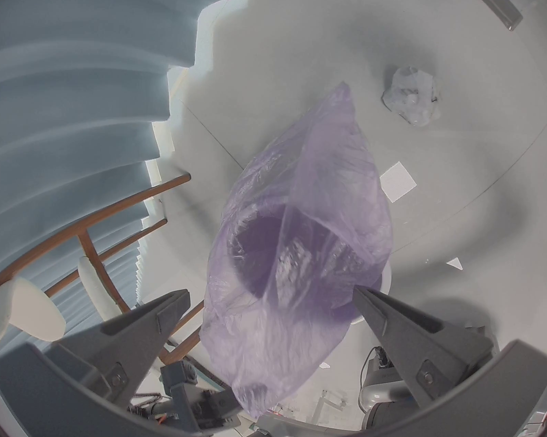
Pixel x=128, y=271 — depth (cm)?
128.6 centimeters.
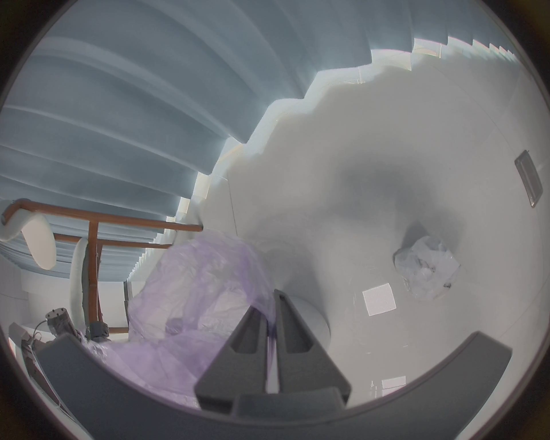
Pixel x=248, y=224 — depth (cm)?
42.9 centimeters.
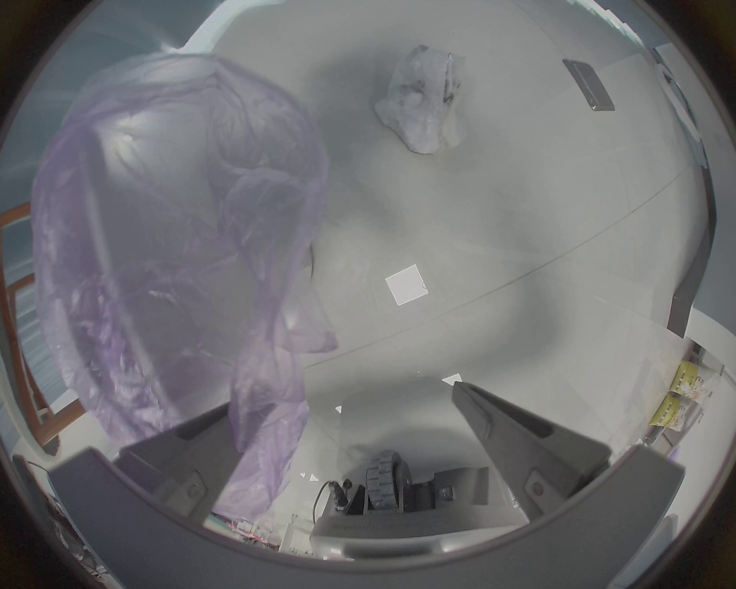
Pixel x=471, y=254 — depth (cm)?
25.4 centimeters.
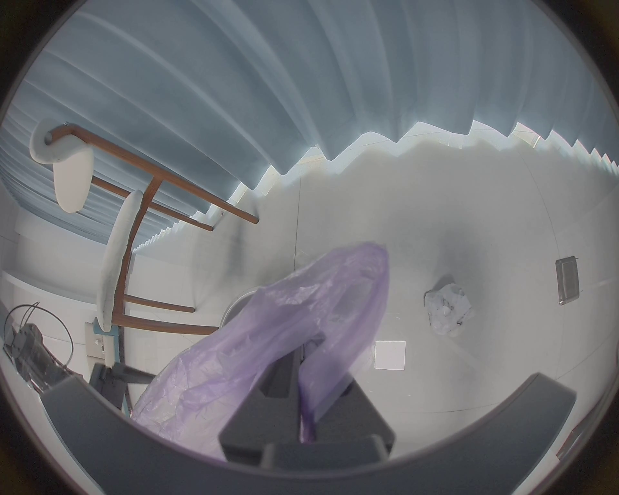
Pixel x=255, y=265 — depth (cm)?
60.0 centimeters.
